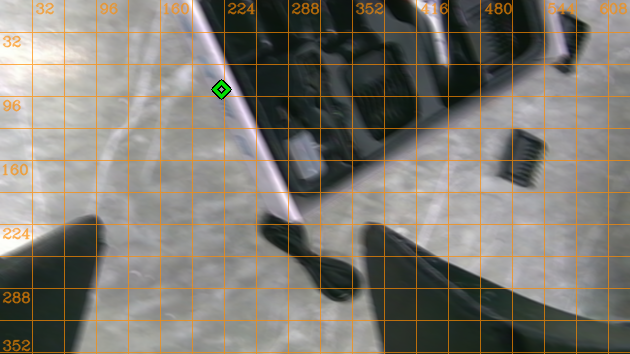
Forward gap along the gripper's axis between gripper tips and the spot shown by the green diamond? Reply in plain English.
The spot shown by the green diamond: 15.3 cm.
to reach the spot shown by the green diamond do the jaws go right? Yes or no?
No
